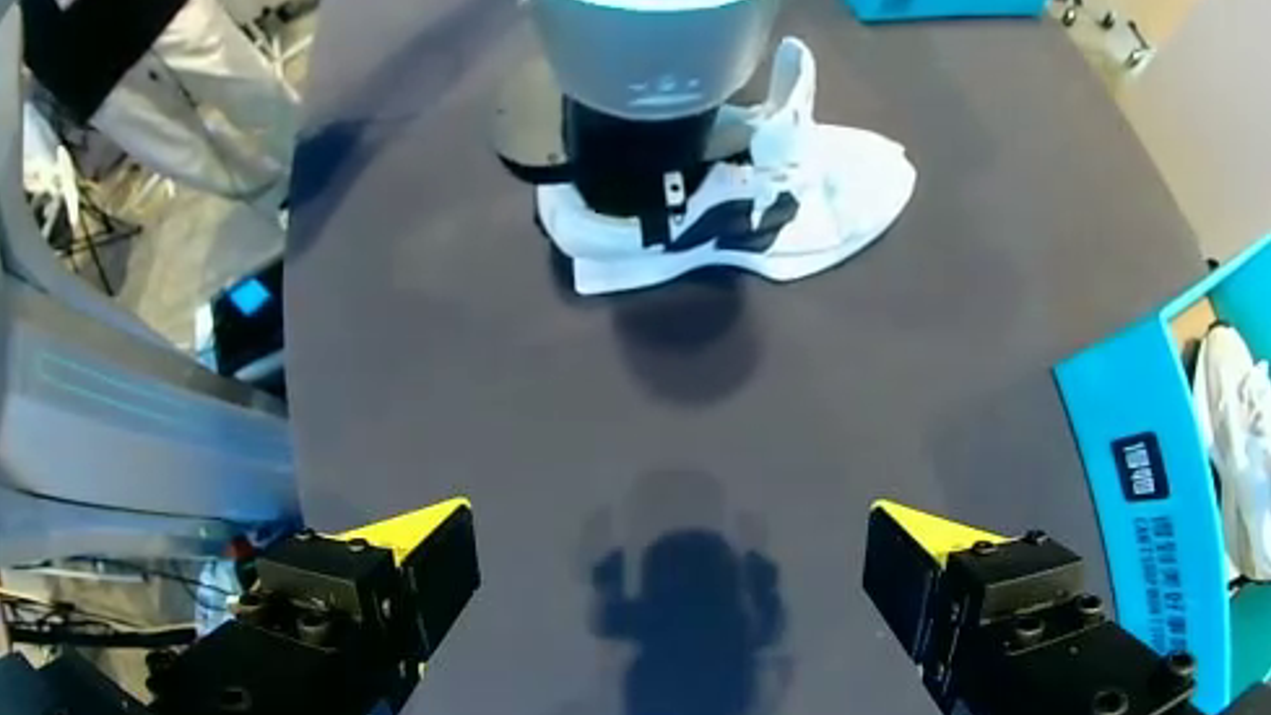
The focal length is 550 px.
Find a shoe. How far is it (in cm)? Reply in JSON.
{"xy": [820, 191], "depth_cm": 37.4}
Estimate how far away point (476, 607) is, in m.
0.343
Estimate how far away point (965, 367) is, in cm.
39.6
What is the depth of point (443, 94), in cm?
49.6
